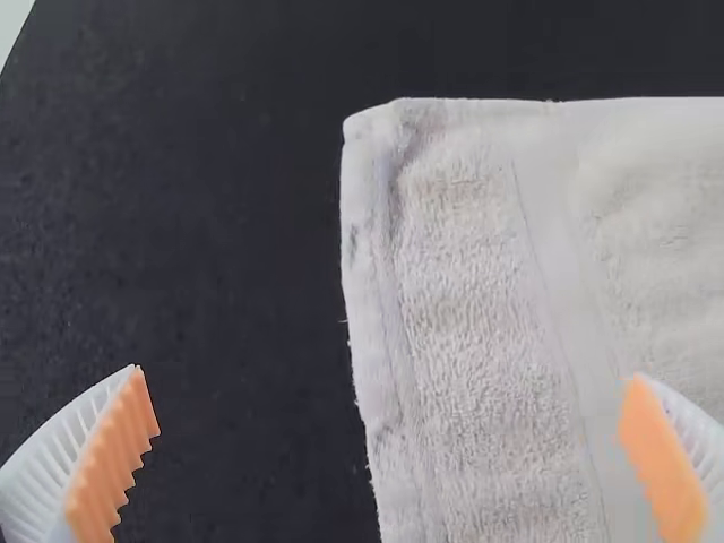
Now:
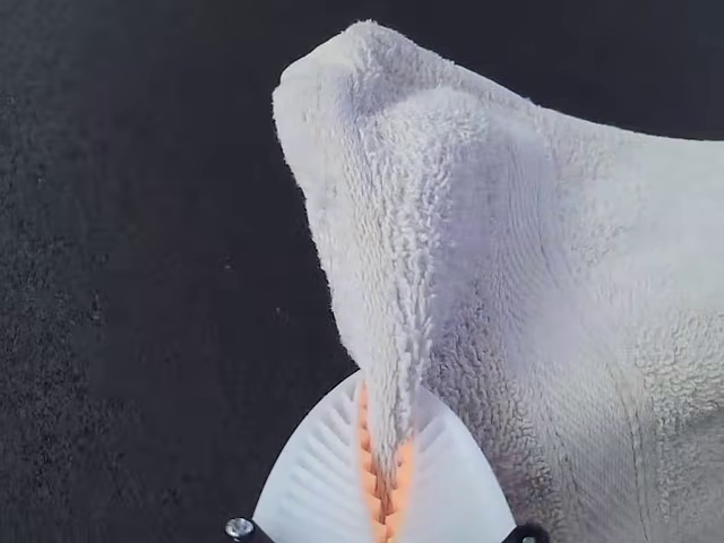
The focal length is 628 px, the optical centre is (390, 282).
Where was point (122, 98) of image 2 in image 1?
[269, 52]
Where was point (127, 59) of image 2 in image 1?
[272, 20]
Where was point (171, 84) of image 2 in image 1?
[313, 44]
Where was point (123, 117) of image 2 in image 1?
[271, 67]
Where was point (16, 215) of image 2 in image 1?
[167, 138]
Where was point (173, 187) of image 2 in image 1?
[315, 125]
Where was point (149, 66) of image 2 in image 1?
[294, 28]
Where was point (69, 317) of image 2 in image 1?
[214, 220]
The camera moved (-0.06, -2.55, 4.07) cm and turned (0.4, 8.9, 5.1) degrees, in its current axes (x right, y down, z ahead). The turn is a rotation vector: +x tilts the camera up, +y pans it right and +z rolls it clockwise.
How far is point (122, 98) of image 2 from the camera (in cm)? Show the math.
Match in image 1: (269, 52)
Lens distortion: too large to triangulate
Depth by eye ≈ 21.4 cm
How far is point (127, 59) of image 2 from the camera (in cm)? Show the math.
Match in image 1: (272, 20)
Lens distortion: too large to triangulate
Depth by eye ≈ 22.4 cm
